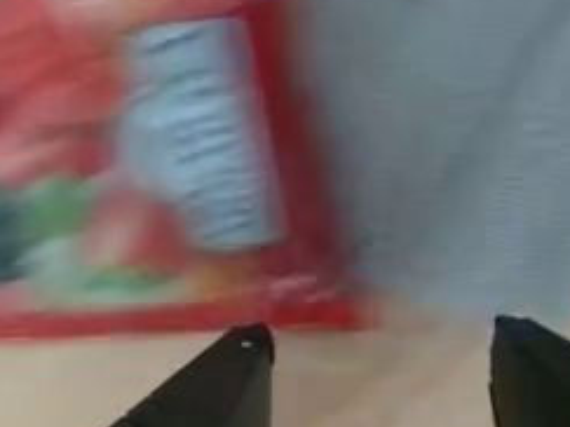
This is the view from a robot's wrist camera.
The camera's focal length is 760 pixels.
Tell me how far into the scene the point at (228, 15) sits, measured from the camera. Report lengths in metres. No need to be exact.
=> 0.10 m.
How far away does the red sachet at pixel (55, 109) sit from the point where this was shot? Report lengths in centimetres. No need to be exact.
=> The red sachet at pixel (55, 109) sits about 11 cm away.
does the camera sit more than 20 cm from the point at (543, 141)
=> no
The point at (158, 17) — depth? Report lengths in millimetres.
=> I'd say 100 mm.
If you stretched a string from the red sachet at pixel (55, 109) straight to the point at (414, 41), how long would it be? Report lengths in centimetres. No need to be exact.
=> Roughly 5 cm.
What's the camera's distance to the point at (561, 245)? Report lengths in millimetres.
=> It's about 115 mm away.
